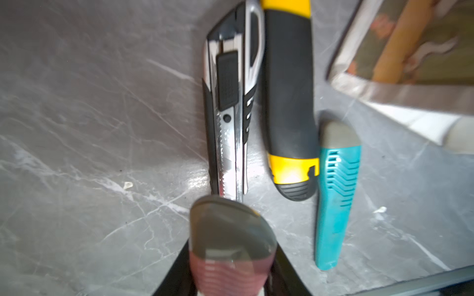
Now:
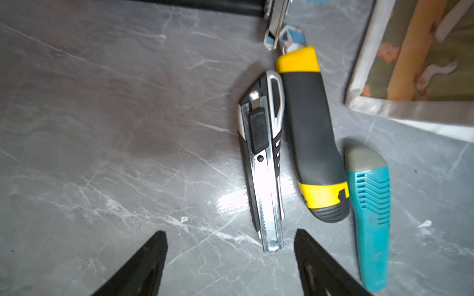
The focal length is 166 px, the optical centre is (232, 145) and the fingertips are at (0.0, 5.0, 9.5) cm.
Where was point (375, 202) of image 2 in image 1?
[342, 183]
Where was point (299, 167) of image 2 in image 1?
[270, 135]
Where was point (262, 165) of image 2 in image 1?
[228, 127]
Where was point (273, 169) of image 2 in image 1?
[241, 134]
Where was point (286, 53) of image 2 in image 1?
out of view
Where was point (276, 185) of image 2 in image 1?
[243, 154]
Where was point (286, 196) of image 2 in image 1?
[251, 169]
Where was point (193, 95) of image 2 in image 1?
[146, 19]
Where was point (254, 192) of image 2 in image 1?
[216, 158]
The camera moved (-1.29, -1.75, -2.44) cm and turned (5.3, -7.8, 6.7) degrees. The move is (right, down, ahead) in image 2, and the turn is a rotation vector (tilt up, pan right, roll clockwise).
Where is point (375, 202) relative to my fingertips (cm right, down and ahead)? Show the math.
Match in image 1: (342, 183)
Lens distortion: small, but non-square pixels can throw off triangulation
Depth by eye ≈ 14.8 cm
Right of the camera ≈ 12.8 cm
Down from the camera ≈ 4.8 cm
Offset = (right, down, depth) − fingertips = (12.8, 4.8, 14.8) − (0.0, 5.0, 9.5) = (12.8, -0.2, 5.3) cm
Would closing now pinch that exact spot? no
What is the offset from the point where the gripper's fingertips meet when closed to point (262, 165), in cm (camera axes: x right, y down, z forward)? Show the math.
Match in image 1: (228, 127)
Lens distortion: small, but non-square pixels can throw off triangulation
Depth by eye ≈ 13.8 cm
Right of the camera = (x − centre x) × depth / focal length = (262 − 232) × 13.8 / 166 = 2.5 cm
Down from the camera = (y − centre y) × depth / focal length = (165 − 145) × 13.8 / 166 = 1.7 cm
Offset = (right, down, depth) − fingertips = (2.5, 1.7, 13.8) − (0.0, 5.0, 9.5) = (2.5, -3.3, 4.3) cm
Would closing now pinch that exact spot? no
